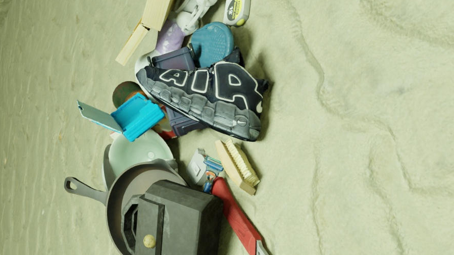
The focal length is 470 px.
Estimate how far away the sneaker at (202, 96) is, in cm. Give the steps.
Edges: (139, 70), (261, 114)
True size across the view ≈ 23.4 cm
Size in the image = √((261 - 139)² + (114 - 70)²) = 130 px
Depth = focal length · true size / size in the image = 470 · 23.4 / 130 = 84.6 cm
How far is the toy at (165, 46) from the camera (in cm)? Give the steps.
Edges: (196, 8), (136, 78)
True size across the view ≈ 21.5 cm
Size in the image = √((196 - 136)² + (78 - 8)²) = 92 px
Depth = focal length · true size / size in the image = 470 · 21.5 / 92 = 109.8 cm
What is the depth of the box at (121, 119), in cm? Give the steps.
Edges: (77, 100), (142, 134)
True size across the view ≈ 15.9 cm
Size in the image = √((142 - 77)² + (134 - 100)²) = 73 px
Depth = focal length · true size / size in the image = 470 · 15.9 / 73 = 102.4 cm
